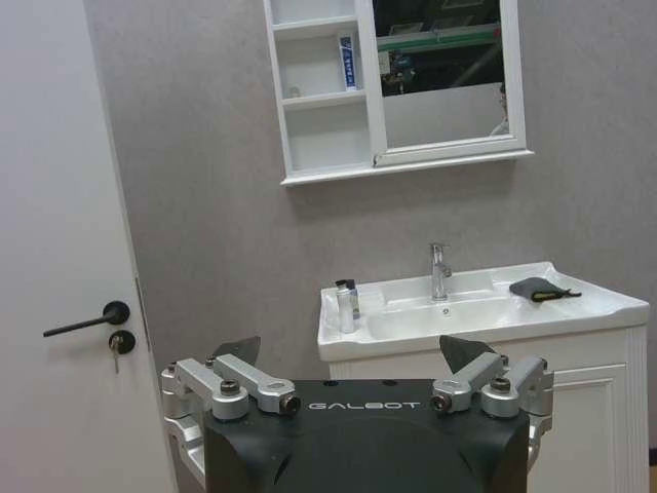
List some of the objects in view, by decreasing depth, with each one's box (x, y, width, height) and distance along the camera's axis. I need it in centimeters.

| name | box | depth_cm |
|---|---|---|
| silver faucet | [429, 242, 23, 59] | 130.9 |
| blue white toothpaste tube | [338, 31, 19, 60] | 125.0 |
| dark gray cloth | [509, 277, 72, 25] | 121.2 |
| white bottle | [337, 285, 19, 49] | 110.0 |
| white door | [529, 364, 108, 129] | 98.3 |
| white sink cabinet | [318, 263, 331, 230] | 94.2 |
| white door | [0, 0, 176, 493] | 85.1 |

